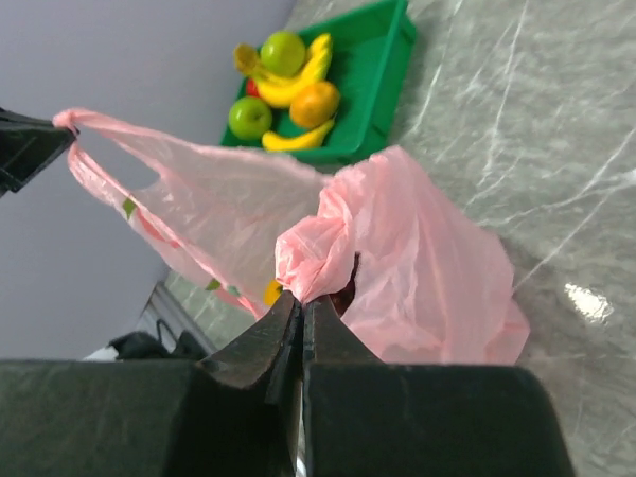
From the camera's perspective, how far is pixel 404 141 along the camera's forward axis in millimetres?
568

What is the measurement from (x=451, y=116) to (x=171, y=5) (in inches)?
23.07

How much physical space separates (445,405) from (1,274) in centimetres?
92.1

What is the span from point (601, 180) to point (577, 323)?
0.137 m

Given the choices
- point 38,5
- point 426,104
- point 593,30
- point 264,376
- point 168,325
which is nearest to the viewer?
point 264,376

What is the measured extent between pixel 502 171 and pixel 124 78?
683 mm

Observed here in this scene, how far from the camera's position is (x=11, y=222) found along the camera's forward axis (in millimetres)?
732

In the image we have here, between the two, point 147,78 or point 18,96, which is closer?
point 18,96

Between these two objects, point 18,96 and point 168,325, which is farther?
point 168,325

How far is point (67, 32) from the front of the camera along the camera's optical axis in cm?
69.9

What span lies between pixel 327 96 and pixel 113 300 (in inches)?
24.51

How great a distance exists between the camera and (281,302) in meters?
0.119

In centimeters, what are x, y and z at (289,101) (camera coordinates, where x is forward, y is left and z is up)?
(72.6, 4.9, 24.0)

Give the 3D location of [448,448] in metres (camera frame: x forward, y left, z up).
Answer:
(0.030, -0.009, -0.015)

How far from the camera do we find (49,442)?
3.0cm

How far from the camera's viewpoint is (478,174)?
0.476m

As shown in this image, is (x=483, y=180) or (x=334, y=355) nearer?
(x=334, y=355)

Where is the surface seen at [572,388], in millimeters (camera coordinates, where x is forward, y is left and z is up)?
(353, -219, -129)

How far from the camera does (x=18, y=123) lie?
1.338ft

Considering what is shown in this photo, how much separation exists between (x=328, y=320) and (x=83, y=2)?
83.3 centimetres

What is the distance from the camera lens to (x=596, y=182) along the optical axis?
1.274 ft

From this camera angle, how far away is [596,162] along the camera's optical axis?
39.3cm

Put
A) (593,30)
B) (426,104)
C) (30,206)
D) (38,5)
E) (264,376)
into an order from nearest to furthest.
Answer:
(264,376), (593,30), (426,104), (38,5), (30,206)
